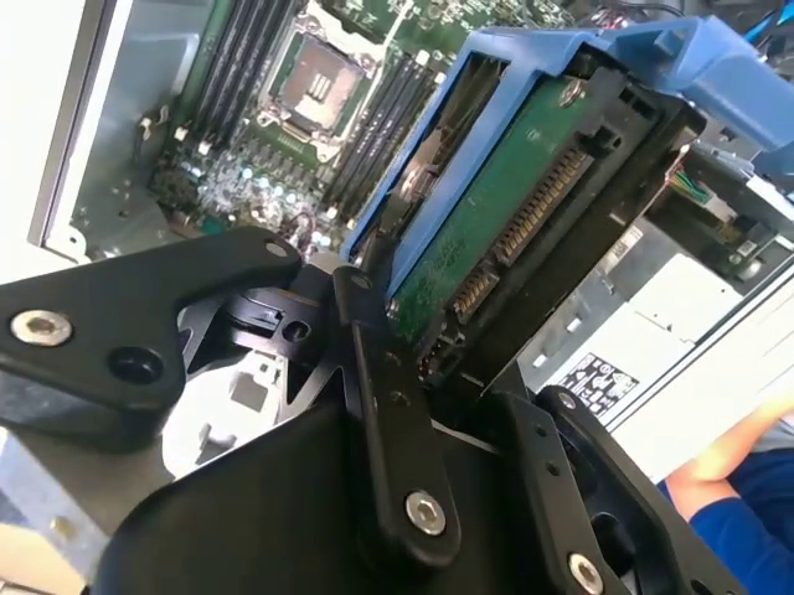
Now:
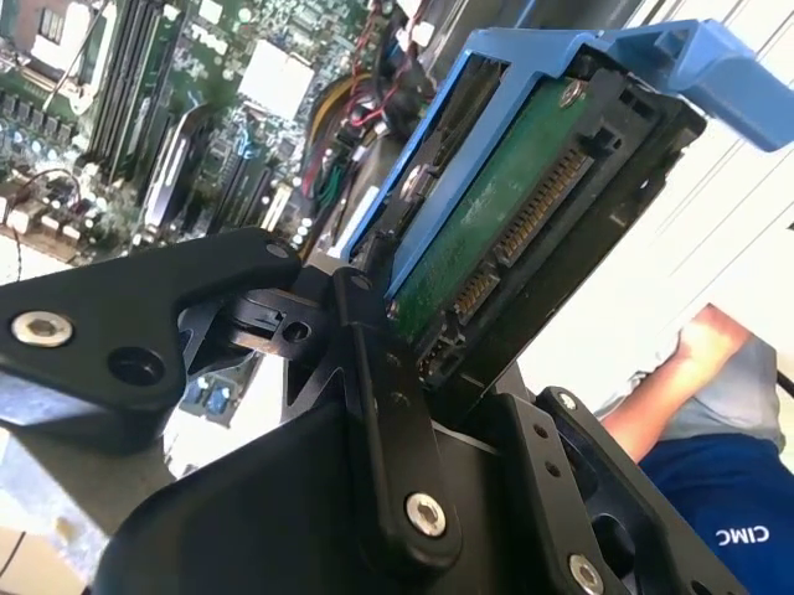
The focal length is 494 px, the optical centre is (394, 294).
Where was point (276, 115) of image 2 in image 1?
hidden
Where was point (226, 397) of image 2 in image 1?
hidden
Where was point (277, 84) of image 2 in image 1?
hidden
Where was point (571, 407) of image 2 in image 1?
on the gripper
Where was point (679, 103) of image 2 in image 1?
on the gripper
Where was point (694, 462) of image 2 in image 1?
[777, 477]
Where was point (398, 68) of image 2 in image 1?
hidden
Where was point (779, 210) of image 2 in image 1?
out of view
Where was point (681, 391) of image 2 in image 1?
[778, 410]
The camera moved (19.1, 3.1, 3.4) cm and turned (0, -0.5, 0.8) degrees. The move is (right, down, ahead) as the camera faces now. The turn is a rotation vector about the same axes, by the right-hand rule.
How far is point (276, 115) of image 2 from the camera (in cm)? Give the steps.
In image 1: hidden, so can't triangulate
Depth ≈ 38.9 cm
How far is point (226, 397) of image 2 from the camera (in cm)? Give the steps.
In image 1: hidden, so can't triangulate
Depth ≈ 37.7 cm
